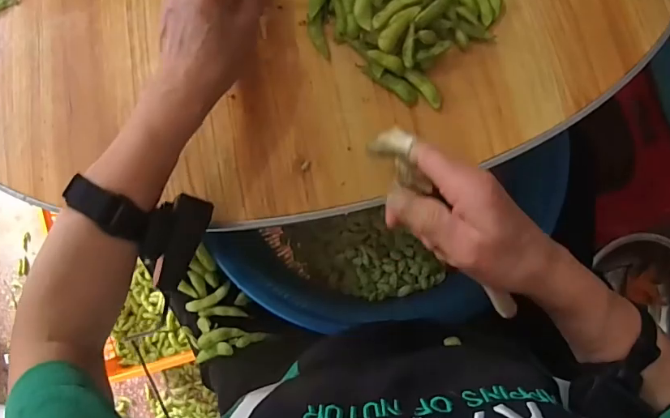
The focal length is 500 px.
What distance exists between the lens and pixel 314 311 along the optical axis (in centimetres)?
50.6

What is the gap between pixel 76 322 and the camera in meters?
0.284

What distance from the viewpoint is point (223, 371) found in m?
0.522

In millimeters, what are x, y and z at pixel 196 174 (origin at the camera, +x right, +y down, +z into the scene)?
(-112, -28, 394)

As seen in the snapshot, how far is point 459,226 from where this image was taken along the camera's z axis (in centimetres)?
29.3

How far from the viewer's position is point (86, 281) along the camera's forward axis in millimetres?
292

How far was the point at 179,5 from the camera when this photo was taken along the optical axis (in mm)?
320

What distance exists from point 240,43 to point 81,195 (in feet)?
0.504

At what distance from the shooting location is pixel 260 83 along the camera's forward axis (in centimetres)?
39.9

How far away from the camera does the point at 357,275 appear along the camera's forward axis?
59.0 cm

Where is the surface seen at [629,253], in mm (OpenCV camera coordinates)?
(732, 100, 1078)

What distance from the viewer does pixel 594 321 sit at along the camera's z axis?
0.982 ft

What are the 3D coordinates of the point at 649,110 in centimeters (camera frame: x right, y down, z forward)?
(50.0, -16.3, 66.8)
